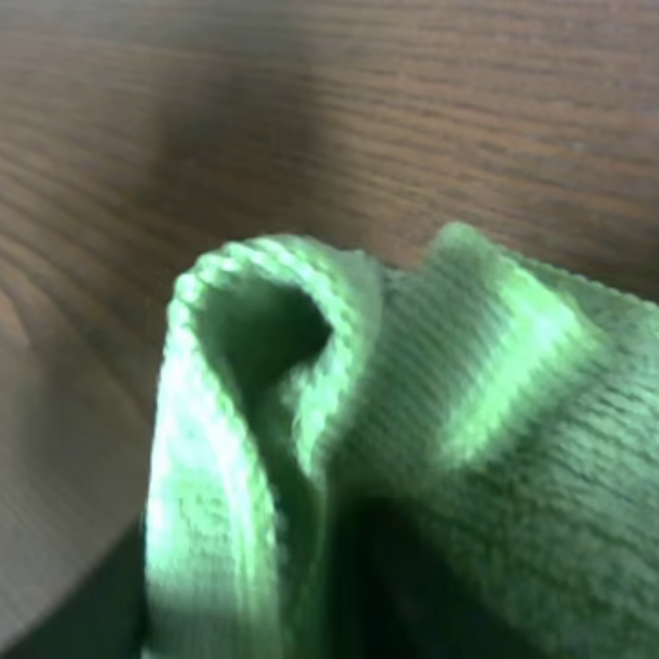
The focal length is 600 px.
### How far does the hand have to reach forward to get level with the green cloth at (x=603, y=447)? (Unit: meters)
0.008 meters

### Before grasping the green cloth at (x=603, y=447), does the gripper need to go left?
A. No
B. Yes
A.

